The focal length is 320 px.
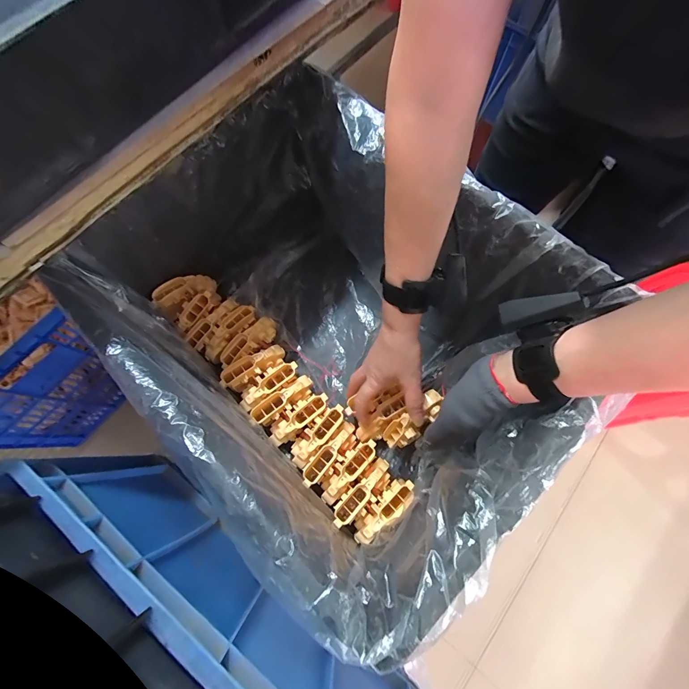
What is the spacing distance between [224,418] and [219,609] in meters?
0.208

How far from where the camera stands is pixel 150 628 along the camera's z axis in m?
0.253

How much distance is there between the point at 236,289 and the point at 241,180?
0.179 m

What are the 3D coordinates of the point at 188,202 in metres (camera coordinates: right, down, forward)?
(-0.213, -0.194, 0.439)

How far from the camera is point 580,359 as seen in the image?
0.251 metres

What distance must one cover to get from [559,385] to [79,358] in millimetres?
996

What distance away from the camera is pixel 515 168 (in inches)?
20.66

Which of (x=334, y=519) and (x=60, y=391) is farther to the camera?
(x=60, y=391)

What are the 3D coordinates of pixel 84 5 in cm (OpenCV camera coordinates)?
(-17.5, -22.8, 21.7)

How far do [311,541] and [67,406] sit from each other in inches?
35.74

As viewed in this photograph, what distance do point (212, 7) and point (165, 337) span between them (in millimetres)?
344

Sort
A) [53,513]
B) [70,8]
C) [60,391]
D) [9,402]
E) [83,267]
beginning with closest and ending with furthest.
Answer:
[70,8] < [53,513] < [83,267] < [9,402] < [60,391]

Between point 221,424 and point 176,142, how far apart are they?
0.292 metres

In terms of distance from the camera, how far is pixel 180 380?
14.33 inches

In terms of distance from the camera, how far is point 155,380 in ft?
1.025

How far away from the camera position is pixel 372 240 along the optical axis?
467 mm

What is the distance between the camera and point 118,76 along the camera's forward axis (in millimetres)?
262

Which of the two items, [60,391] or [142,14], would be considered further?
[60,391]

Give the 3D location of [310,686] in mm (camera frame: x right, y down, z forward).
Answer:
(-36, 361, 340)

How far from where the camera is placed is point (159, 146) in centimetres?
31.1

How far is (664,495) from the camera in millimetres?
857

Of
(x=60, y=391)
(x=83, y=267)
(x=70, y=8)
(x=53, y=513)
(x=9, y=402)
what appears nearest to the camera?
(x=70, y=8)

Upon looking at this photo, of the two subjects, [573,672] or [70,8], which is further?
[573,672]
